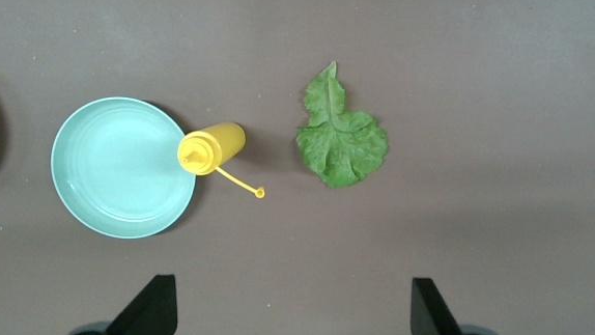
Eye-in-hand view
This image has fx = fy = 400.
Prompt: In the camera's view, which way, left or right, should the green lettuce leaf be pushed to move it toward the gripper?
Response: Left.

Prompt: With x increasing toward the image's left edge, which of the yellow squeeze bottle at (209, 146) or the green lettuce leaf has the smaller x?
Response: The green lettuce leaf.

